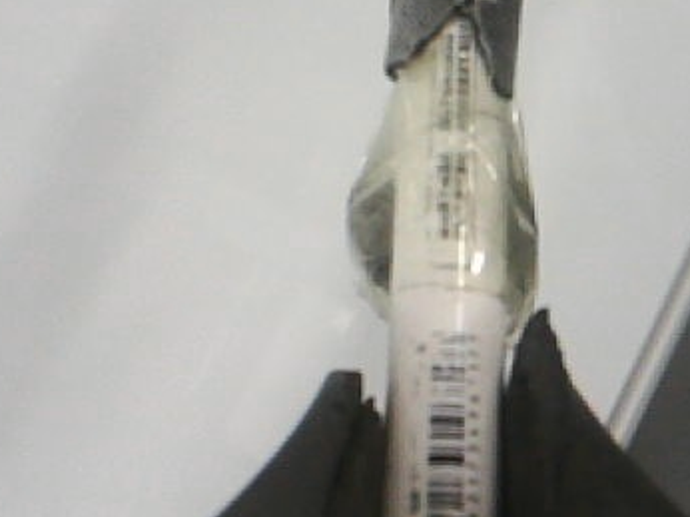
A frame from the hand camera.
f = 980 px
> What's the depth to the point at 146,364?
Close to 289 millimeters.
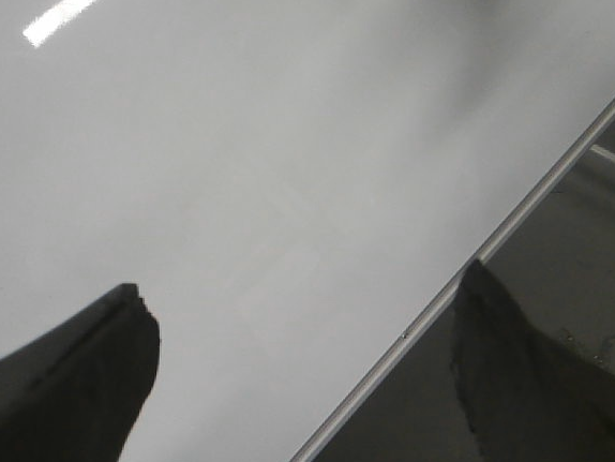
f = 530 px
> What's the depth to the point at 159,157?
Close to 326 millimeters.
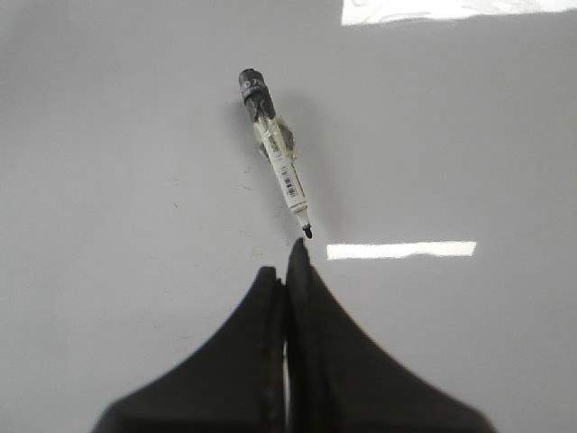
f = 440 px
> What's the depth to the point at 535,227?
Close to 337 millimeters.
